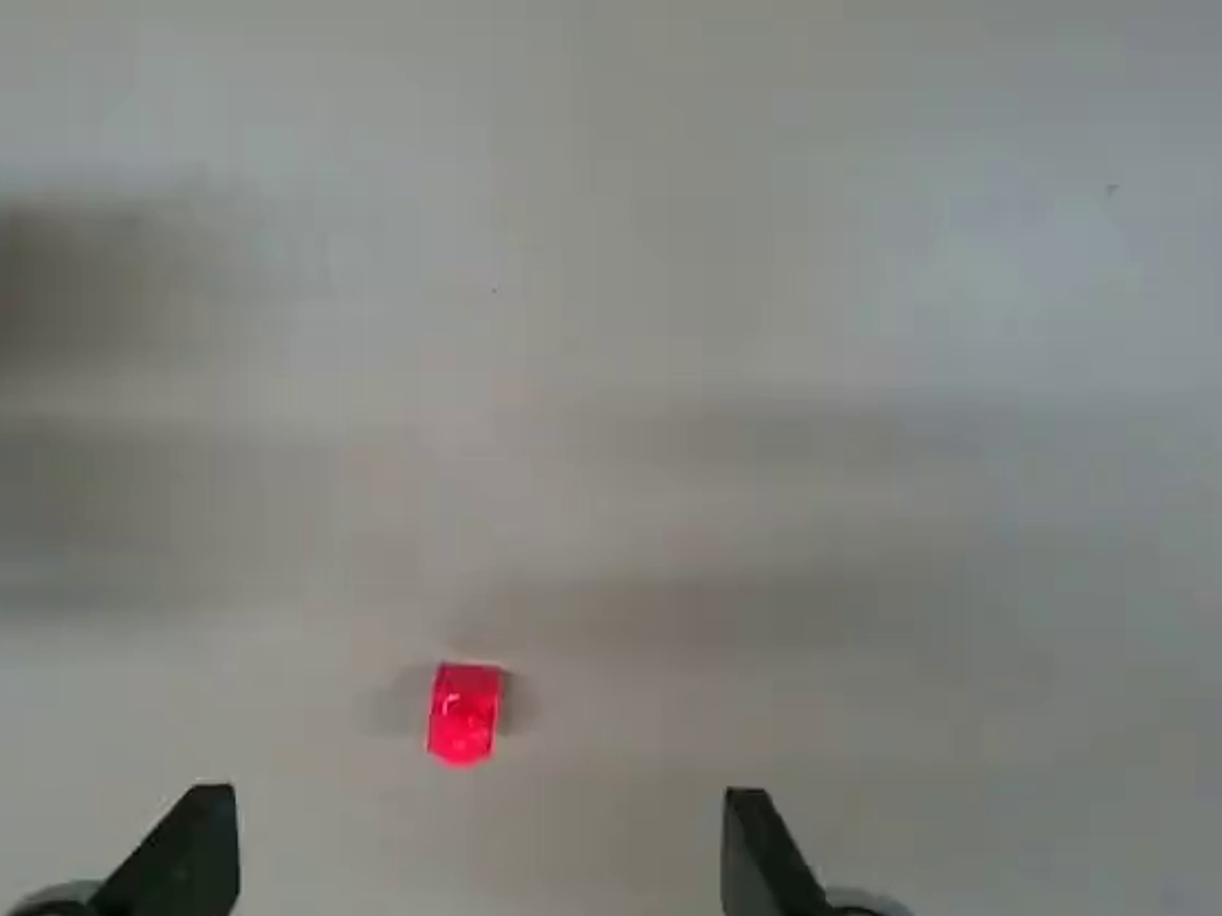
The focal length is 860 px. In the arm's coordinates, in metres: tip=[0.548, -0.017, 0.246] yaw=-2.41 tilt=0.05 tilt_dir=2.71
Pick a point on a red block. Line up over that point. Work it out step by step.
Red block: at (465, 710)
Going straight down, the gripper lands at: (511, 540)
Error right in the picture ≈ -0.021 m
Error up in the picture ≈ -0.076 m
Picture right, in the arm's axes = (cos(yaw), sin(yaw)) = (cos(-2.41), sin(-2.41)) = (-0.744, -0.668)
Picture up, in the arm's axes = (-sin(yaw), cos(yaw)) = (0.668, -0.744)
Move = error right * picture right + error up * picture up = -0.021 * (-0.744, -0.668) + (-0.076) * (0.668, -0.744) = (-0.035, 0.071) m
Goal = tip + move = (0.548, -0.017) + (-0.035, 0.071) = (0.513, 0.054) m
Distance to move = sqrt((-0.035)^2 + 0.071^2) = 0.079 m
Already lined up (within 0.02 m)? 0.079 >= 0.02, so no
